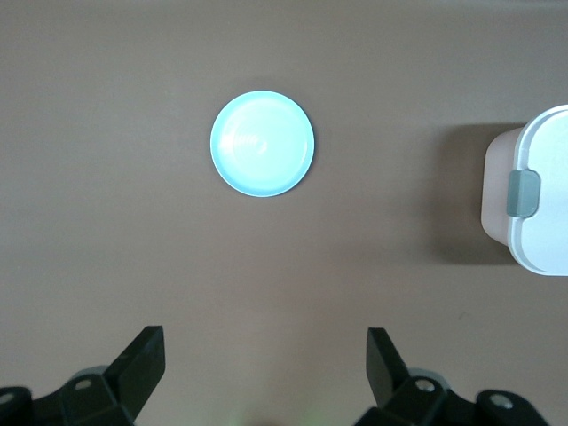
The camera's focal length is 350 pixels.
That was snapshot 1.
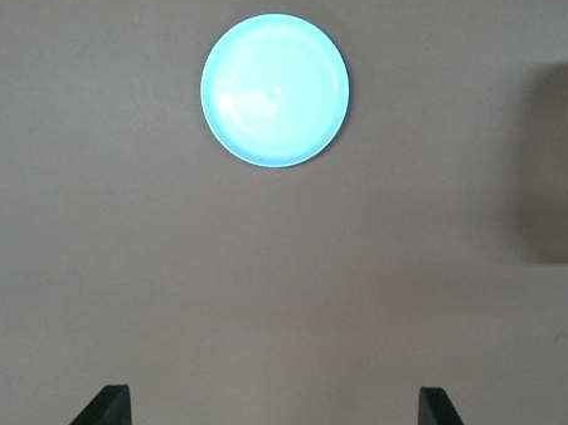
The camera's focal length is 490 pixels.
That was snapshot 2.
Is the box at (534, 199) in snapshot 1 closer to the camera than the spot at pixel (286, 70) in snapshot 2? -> yes
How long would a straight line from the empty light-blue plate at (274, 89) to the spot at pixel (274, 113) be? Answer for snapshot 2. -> 3.0 centimetres
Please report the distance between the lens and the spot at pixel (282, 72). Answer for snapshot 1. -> 60.8 centimetres
